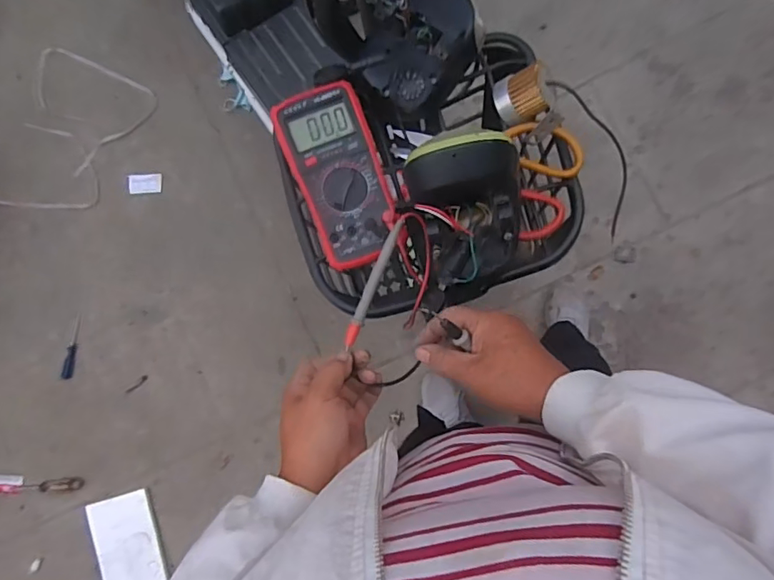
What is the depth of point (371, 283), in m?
0.491
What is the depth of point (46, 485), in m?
1.396
